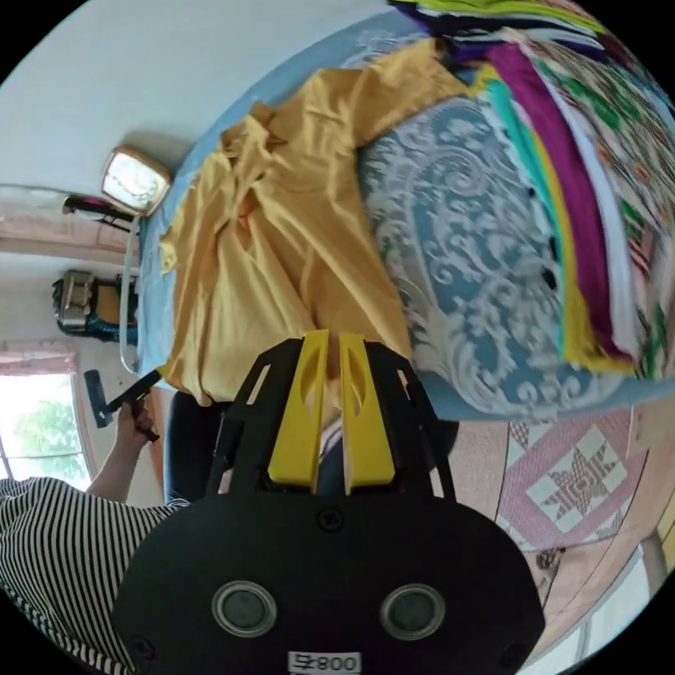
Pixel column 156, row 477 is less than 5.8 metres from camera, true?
Yes.
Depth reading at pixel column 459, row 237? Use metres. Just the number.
0.223
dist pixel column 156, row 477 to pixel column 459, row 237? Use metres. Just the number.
4.216
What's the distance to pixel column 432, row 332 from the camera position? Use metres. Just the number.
0.235
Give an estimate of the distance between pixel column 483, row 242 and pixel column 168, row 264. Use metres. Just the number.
0.952
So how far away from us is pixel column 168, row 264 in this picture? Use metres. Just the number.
0.712
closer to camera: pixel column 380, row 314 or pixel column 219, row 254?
pixel column 380, row 314
